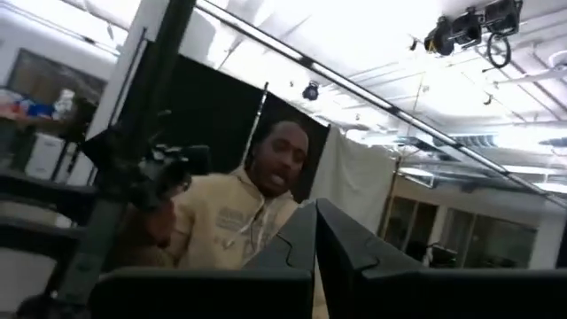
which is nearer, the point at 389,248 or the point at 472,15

The point at 389,248

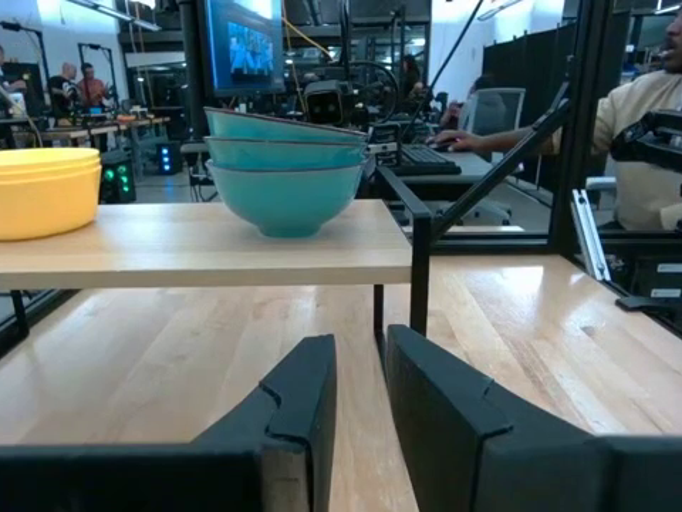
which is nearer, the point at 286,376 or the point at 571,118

The point at 286,376

